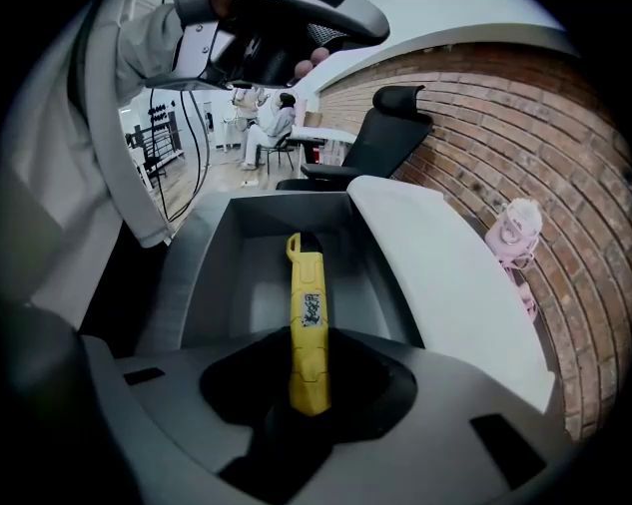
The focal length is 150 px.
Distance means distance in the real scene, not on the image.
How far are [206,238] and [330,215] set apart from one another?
16.7 cm

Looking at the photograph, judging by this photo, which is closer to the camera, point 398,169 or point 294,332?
point 294,332

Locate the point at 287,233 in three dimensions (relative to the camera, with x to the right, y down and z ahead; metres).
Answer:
(-0.034, -0.023, 0.176)

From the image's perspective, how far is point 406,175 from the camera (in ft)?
2.308

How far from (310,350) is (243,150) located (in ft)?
9.766

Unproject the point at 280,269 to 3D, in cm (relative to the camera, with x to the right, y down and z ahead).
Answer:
(-3.6, 1.7, 14.6)

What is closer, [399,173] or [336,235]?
[336,235]

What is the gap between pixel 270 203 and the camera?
0.141m

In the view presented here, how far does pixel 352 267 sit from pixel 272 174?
2374mm

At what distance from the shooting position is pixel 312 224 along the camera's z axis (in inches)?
6.70

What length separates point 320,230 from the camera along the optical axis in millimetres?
178

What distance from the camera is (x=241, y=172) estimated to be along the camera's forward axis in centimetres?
205.3

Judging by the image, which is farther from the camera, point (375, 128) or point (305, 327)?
point (375, 128)

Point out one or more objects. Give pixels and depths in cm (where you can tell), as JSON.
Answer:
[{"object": "yellow utility knife", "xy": [308, 337], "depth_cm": 9.9}, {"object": "white lid", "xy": [445, 287]}, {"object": "open grey box", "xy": [211, 287]}]

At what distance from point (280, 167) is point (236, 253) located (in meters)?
2.627

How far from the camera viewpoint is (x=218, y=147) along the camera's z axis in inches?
115.21

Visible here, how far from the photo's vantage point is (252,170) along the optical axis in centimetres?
213.6

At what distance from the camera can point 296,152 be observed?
8.872 ft
